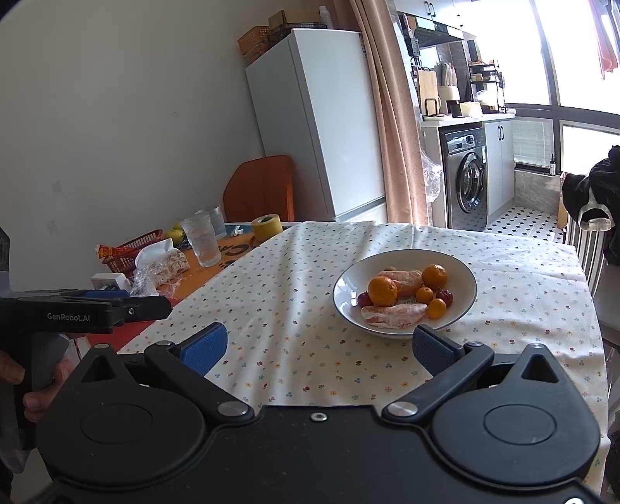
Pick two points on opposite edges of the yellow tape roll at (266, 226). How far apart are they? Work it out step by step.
Actual span ≈ 8.0 cm
Opposite edges: (253, 232), (281, 222)
Span in pixels = √((281 - 253)² + (232 - 222)²) = 30 px
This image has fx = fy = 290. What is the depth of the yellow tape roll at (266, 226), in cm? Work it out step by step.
Depth = focal length · actual span / span in pixels = 290 · 8.0 / 30 = 77.3 cm
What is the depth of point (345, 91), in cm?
112.2
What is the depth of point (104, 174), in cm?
108.4
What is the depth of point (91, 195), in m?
1.068
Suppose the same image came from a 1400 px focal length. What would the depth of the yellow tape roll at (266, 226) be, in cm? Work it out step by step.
Depth = focal length · actual span / span in pixels = 1400 · 8.0 / 30 = 373.3 cm
